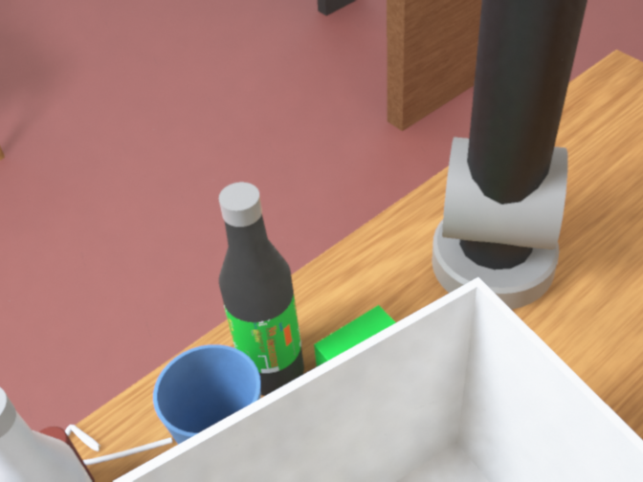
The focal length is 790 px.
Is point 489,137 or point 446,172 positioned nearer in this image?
point 489,137

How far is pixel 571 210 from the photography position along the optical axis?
87.0cm

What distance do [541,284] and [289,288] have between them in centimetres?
27.0

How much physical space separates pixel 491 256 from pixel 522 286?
1.65 inches

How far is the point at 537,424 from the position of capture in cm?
53.7

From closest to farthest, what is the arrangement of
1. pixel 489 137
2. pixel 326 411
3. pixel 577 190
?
pixel 326 411, pixel 489 137, pixel 577 190

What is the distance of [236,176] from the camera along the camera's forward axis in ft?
7.106

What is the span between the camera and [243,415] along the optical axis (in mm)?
473

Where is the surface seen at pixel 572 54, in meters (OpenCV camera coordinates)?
(0.187, -0.139, 0.581)

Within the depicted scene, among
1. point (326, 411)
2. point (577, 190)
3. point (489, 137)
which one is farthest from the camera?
point (577, 190)

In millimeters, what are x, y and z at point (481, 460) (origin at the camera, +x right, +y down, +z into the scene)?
(134, 184, 654)

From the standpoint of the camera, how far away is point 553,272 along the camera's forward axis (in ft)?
2.558

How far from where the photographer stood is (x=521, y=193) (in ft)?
2.264

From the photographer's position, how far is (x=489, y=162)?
668 mm

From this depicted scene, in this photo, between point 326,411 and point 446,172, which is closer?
point 326,411

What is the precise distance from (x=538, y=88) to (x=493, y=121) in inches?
2.05

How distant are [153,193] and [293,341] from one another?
4.992 ft

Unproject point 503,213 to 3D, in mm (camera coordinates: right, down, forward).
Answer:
(165, -25, 706)

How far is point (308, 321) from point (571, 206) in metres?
0.329

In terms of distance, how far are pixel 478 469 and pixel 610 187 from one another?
0.392 meters

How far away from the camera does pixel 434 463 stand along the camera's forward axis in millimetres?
675

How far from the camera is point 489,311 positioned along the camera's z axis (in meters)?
0.527
